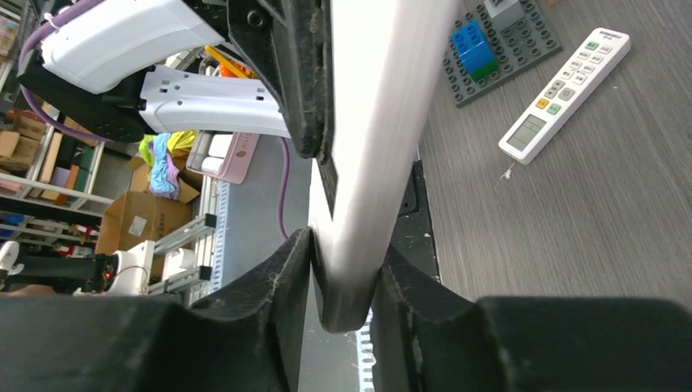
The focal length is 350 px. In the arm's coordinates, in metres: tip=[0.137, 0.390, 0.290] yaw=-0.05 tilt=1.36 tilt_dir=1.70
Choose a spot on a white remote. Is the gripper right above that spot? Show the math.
White remote: at (601, 51)
Where the gripper would land: (522, 302)
Error right in the image ≈ 0.123 m
Error up in the image ≈ 0.225 m
Image right, in the arm's axes = (cos(yaw), sin(yaw)) = (cos(-0.05), sin(-0.05)) = (0.999, -0.050)
Image up, in the arm's axes = (-sin(yaw), cos(yaw)) = (0.050, 0.999)
Move = error right * image right + error up * image up = 0.123 * (0.999, -0.050) + 0.225 * (0.050, 0.999) = (0.134, 0.219) m
Target = tip + move = (0.137, 0.390) + (0.134, 0.219) = (0.271, 0.609) m
Distance to move = sqrt(0.134^2 + 0.219^2) = 0.257 m
Lined up (within 0.02 m)? 0.257 >= 0.02, so no
